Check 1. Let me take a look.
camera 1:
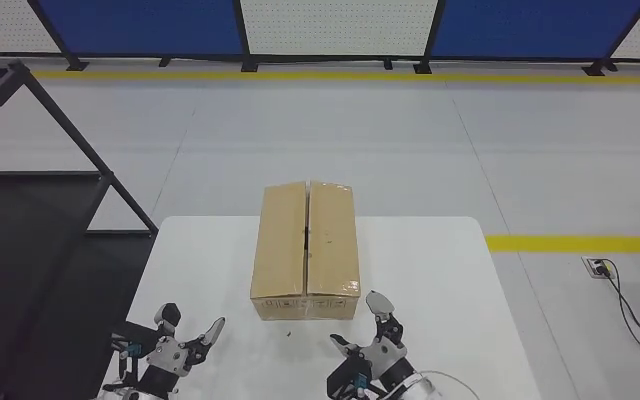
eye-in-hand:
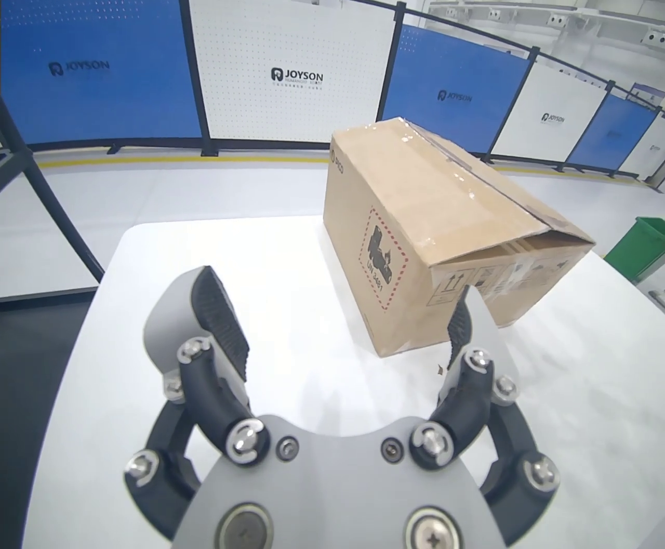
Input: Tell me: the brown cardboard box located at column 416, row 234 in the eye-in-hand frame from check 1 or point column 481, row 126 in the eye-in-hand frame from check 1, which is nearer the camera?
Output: brown cardboard box located at column 416, row 234 in the eye-in-hand frame from check 1
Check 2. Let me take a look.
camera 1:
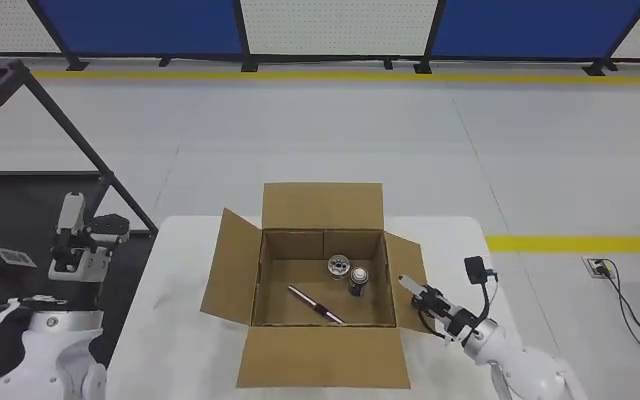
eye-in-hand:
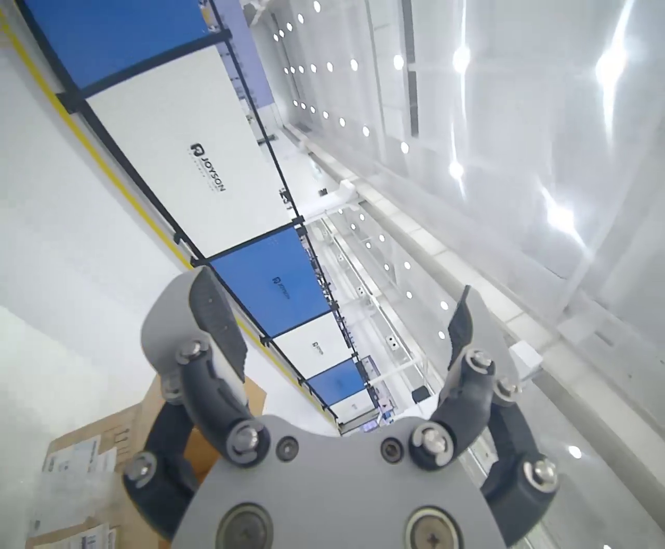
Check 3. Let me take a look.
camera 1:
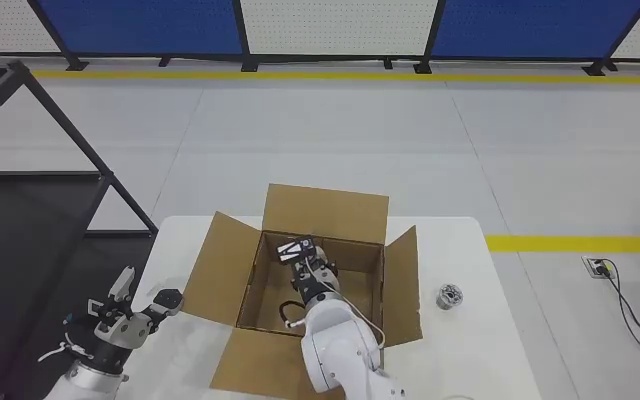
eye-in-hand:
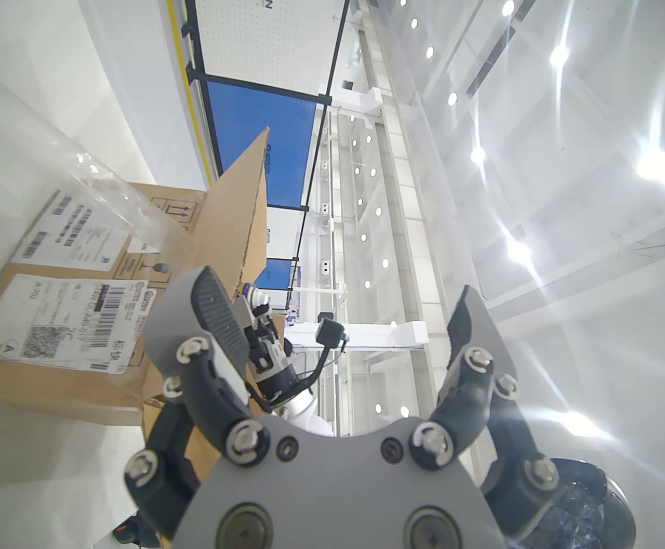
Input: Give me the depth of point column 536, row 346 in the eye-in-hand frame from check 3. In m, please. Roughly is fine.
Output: 3.8
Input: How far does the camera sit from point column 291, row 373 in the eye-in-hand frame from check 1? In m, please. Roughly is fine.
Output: 0.3
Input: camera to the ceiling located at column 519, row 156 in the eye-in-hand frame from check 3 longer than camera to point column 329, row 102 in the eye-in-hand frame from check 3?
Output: Yes.
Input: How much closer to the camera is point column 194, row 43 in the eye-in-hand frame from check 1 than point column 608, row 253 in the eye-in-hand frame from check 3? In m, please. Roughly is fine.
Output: 1.4
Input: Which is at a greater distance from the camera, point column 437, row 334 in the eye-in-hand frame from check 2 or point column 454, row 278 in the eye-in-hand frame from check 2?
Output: point column 437, row 334 in the eye-in-hand frame from check 2
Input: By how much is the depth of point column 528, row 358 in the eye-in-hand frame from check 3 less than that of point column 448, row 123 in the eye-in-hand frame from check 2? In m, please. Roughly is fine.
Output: 1.7
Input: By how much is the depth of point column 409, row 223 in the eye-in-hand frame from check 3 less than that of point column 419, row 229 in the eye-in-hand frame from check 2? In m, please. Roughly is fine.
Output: 1.6
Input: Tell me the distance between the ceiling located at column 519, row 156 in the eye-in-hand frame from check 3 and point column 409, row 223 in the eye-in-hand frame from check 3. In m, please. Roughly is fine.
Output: 2.6
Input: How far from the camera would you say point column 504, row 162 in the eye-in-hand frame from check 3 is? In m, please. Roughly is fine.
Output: 4.5
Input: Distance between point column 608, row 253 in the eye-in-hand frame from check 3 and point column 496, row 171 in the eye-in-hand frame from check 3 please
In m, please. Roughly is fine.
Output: 2.5
